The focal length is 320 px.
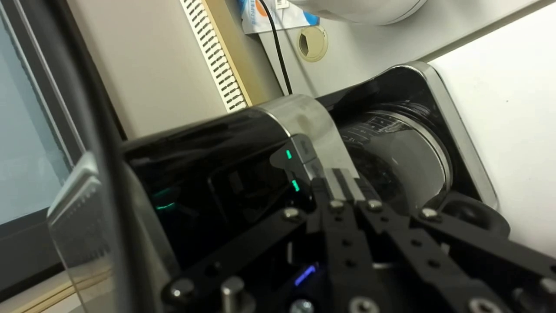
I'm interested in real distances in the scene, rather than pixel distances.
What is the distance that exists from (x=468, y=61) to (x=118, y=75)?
49.9cm

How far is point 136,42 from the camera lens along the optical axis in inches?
21.89

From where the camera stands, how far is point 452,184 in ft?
1.059

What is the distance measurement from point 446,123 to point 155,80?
45.9 centimetres

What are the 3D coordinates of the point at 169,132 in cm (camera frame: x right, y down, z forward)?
(-5.1, -1.2, 14.8)

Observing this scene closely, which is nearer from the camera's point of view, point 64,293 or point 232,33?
point 64,293

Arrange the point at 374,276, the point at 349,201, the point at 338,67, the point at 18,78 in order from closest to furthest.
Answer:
1. the point at 374,276
2. the point at 349,201
3. the point at 18,78
4. the point at 338,67

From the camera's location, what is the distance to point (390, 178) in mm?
271

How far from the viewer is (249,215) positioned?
5.69 inches

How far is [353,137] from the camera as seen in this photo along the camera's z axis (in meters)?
0.286

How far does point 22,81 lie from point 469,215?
1.867 ft

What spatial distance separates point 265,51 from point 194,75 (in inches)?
7.40

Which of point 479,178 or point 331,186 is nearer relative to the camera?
point 331,186

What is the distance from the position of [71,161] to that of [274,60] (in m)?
0.436

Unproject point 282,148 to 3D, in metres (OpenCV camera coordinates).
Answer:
(0.002, -0.005, 0.167)

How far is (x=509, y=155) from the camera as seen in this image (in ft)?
1.121

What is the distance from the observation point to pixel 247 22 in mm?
704

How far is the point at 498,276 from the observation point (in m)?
0.102

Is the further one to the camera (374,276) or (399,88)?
(399,88)

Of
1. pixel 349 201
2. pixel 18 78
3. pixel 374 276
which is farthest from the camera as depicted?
pixel 18 78

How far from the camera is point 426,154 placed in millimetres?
302

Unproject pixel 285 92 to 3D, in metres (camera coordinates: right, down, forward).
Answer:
(0.015, -0.142, 0.694)

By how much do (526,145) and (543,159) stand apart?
0.020 meters
